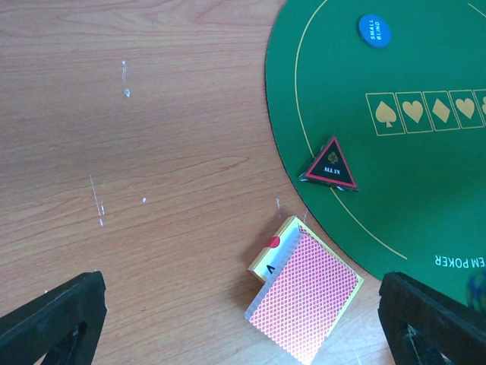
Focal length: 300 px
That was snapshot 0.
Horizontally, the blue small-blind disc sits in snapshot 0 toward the right.
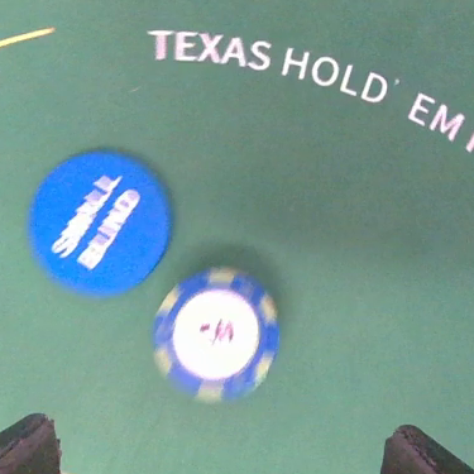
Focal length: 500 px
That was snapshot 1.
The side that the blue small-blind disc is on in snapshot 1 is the left.
